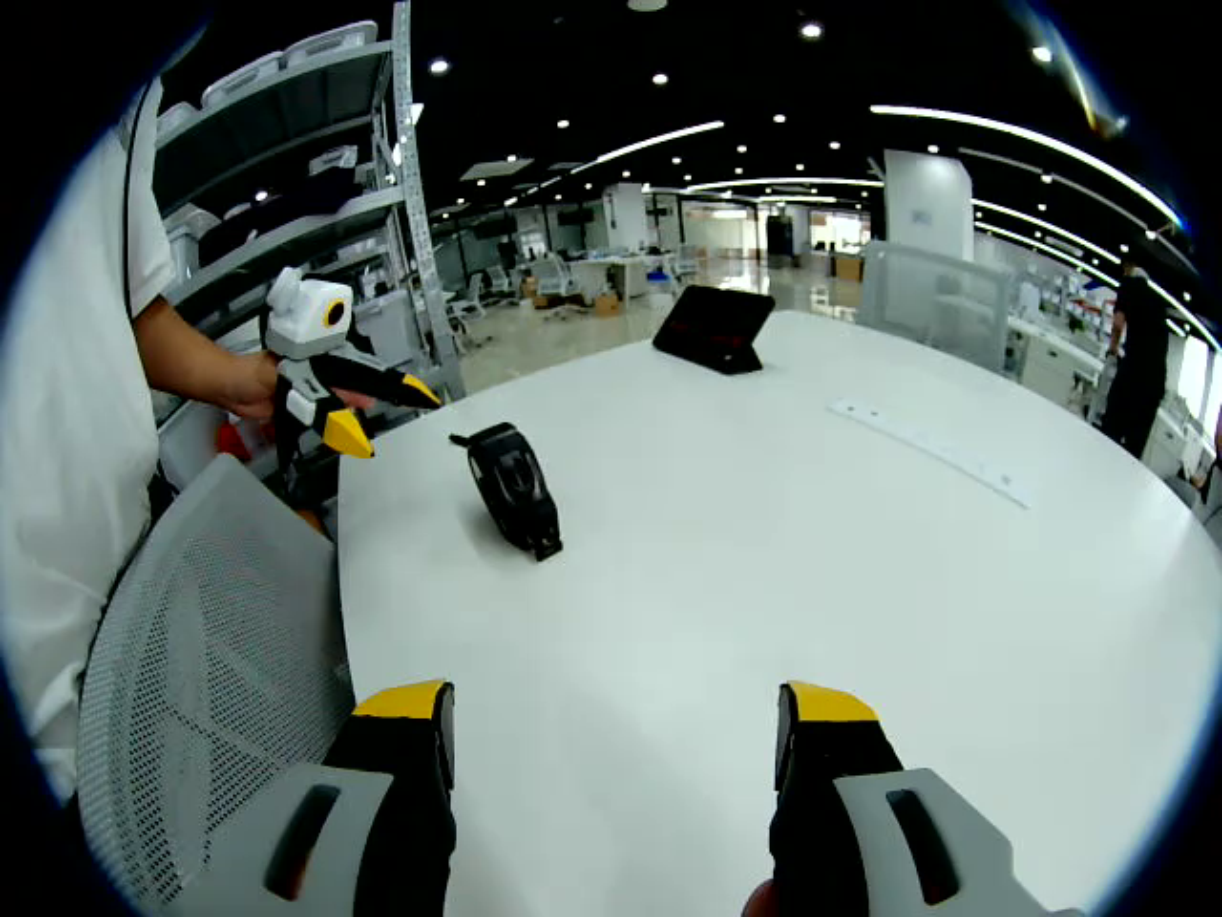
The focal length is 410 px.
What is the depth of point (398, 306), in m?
1.03
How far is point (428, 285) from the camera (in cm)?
87.2
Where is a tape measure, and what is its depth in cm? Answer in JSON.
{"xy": [512, 488], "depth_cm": 29.1}
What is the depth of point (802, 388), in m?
0.51
